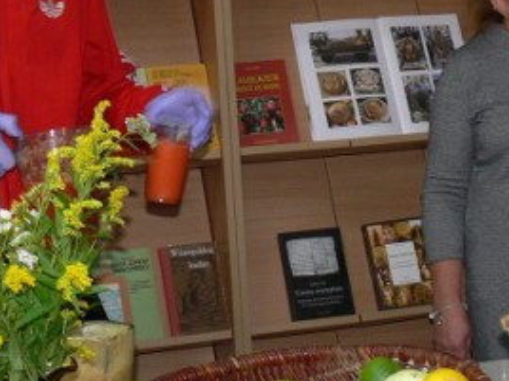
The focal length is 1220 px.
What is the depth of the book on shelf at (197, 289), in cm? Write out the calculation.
Edge pixels: (188, 244), (203, 334)
Actual size ≈ 24.3 cm
Size in pixels = √((203 − 188)² + (334 − 244)²) = 91 px
Distance = focal length × actual size / size in pixels = 1220 × 24.3 / 91 = 325.8 cm
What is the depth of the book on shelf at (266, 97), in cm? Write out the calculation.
Edge pixels: (261, 60), (268, 145)
Actual size ≈ 23.8 cm
Size in pixels = √((268 − 261)² + (145 − 60)²) = 85 px
Distance = focal length × actual size / size in pixels = 1220 × 23.8 / 85 = 341.6 cm
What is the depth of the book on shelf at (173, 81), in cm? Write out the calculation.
Edge pixels: (141, 66), (218, 157)
Actual size ≈ 32.3 cm
Size in pixels = √((218 − 141)² + (157 − 66)²) = 119 px
Distance = focal length × actual size / size in pixels = 1220 × 32.3 / 119 = 331.1 cm
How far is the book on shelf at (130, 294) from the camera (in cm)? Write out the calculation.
Edge pixels: (123, 249), (139, 342)
Actual size ≈ 25.1 cm
Size in pixels = √((139 − 123)² + (342 − 249)²) = 94 px
Distance = focal length × actual size / size in pixels = 1220 × 25.1 / 94 = 325.8 cm
